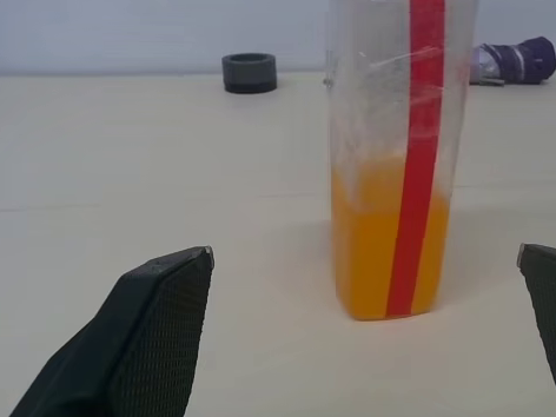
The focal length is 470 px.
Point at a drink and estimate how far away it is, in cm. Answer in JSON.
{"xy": [366, 245], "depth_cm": 18.8}
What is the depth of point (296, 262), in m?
0.25
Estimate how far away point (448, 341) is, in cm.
19.5
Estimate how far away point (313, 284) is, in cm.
22.9
